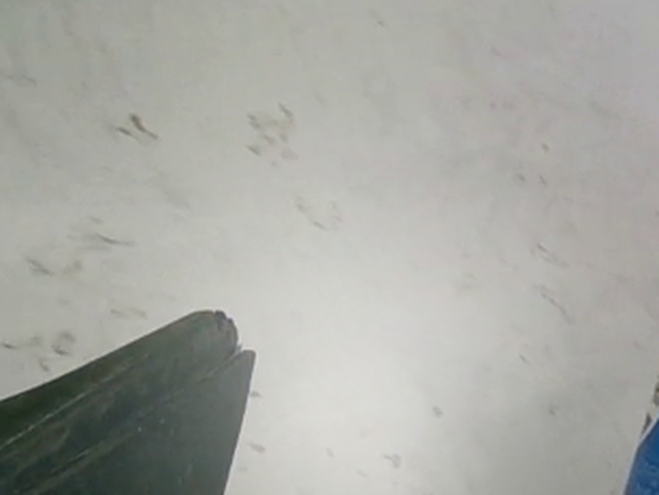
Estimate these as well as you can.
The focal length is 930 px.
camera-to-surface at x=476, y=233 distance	51.4 centimeters
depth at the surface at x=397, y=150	51.1 centimeters
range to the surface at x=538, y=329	50.6 centimeters
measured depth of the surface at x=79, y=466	10.6 centimeters
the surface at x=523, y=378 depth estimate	48.2 centimeters
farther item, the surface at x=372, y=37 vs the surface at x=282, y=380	The surface at x=372, y=37
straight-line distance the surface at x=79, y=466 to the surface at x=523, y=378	40.0 centimeters
